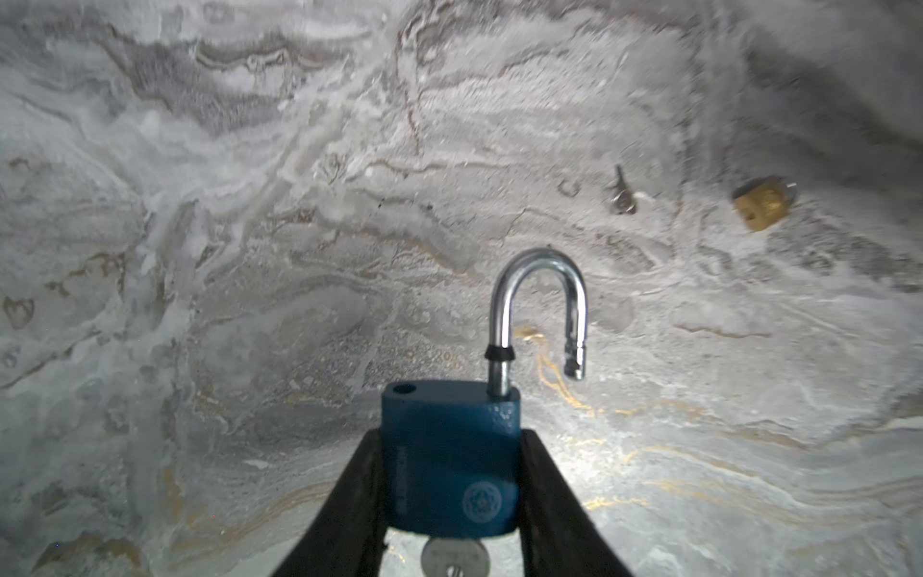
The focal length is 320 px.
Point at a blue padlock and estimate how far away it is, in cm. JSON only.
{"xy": [450, 459], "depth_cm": 8.0}
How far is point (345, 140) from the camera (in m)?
0.19
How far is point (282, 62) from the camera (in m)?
0.20
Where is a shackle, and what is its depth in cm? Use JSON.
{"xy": [501, 309], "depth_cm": 9.1}
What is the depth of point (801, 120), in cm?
23.4
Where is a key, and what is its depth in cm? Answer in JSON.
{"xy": [455, 559], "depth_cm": 8.3}
